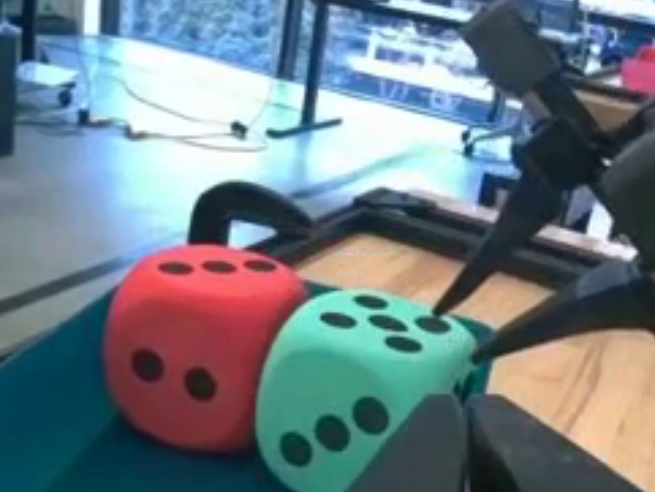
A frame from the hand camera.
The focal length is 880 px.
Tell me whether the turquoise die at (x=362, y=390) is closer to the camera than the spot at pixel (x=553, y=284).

Yes.

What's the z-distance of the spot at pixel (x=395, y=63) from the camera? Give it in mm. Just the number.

4745

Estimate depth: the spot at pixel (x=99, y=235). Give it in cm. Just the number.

308.9

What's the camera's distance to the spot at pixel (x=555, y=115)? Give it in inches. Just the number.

12.6

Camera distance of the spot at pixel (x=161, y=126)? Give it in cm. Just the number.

453.5

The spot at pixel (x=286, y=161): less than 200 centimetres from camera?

No.

